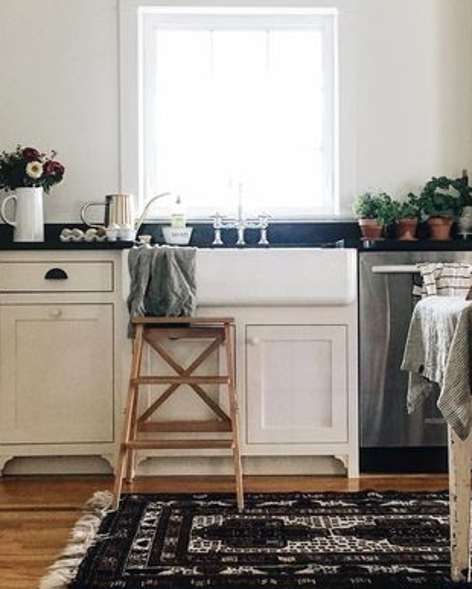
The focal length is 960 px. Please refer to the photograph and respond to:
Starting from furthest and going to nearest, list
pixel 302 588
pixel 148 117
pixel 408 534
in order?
pixel 148 117 → pixel 408 534 → pixel 302 588

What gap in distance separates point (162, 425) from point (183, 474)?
42 centimetres

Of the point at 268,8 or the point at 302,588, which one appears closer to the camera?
the point at 302,588

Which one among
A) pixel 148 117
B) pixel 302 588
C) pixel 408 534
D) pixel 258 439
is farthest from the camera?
pixel 148 117

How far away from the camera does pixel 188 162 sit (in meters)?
4.51

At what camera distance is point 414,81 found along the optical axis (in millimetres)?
4342

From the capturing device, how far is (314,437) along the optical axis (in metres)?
3.74

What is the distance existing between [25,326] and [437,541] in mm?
1861

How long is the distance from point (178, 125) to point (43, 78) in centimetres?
65

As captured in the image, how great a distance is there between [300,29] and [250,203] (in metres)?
0.85

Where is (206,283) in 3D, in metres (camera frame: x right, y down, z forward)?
(-0.11, -0.04, 3.70)

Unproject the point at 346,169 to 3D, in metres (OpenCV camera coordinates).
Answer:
(0.50, -0.57, 4.35)

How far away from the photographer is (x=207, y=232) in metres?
4.37

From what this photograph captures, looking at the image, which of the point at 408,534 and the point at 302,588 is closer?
the point at 302,588

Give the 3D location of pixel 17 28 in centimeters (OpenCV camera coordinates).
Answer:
(-97, -118, 433)

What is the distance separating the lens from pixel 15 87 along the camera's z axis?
4327 millimetres

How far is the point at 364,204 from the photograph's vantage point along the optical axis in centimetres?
420

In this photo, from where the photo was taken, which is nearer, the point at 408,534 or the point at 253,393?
the point at 408,534

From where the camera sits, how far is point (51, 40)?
14.2ft

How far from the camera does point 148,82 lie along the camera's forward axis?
4.48 meters

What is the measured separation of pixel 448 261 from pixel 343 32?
122 cm

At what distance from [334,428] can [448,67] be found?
69.3 inches

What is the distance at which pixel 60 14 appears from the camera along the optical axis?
433 centimetres
